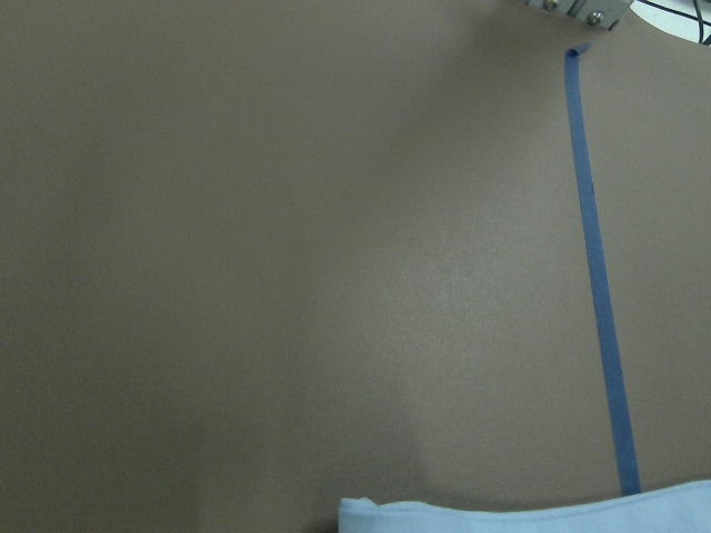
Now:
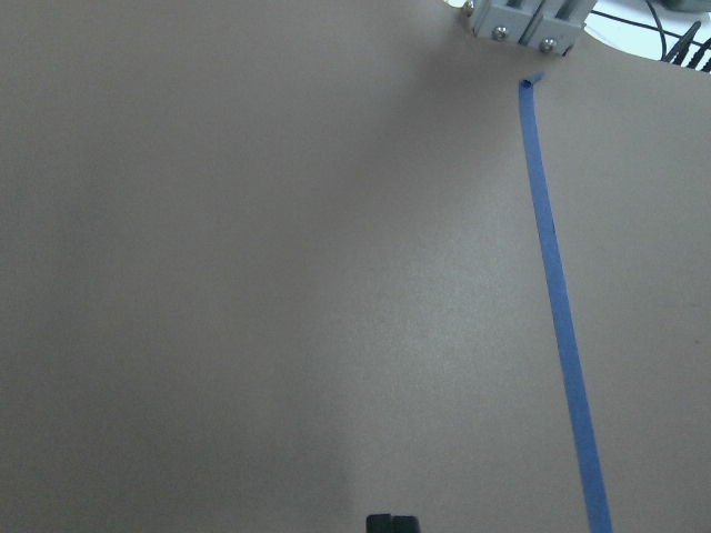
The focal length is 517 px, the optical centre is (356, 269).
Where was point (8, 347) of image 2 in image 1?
[94, 251]
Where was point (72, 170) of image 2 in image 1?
[150, 98]
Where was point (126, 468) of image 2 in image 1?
[200, 365]
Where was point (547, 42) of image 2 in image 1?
[594, 15]
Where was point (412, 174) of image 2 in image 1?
[462, 129]
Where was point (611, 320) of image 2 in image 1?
[642, 278]
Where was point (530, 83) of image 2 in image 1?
[576, 53]
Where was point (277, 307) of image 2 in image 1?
[335, 237]
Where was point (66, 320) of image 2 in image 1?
[145, 232]
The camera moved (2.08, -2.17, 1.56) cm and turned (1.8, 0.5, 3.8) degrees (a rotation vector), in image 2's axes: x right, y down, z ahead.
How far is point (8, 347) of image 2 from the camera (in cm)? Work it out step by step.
In image 1: (94, 251)
Lens distortion: small
With the camera's turn undone = (94, 251) rotated by (-1.8, -0.5, -3.8) degrees = (88, 285)
Shift in x = 88 − 8 = 80 px
Pixels from centre = 88 − 356 = -268 px
Depth = (focal length × move right − pixels from centre × move ahead) ÷ shift = (517 × 2.08 − (-268) × 1.56) ÷ 80 = (1075.36 − (-418.08)) ÷ 80 = 1493.44 ÷ 80 = 18.7 cm
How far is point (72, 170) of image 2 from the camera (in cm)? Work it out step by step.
In image 1: (150, 98)
Lens distortion: small
With the camera's turn undone = (150, 98) rotated by (-1.8, -0.5, -3.8) degrees = (136, 129)
Shift in x = 136 − 72 = 64 px
Pixels from centre = 136 − 356 = -220 px
Depth = (focal length × move right − pixels from centre × move ahead) ÷ shift = (517 × 2.08 − (-220) × 1.56) ÷ 64 = (1075.36 − (-343.2)) ÷ 64 = 1418.56 ÷ 64 = 22.2 cm
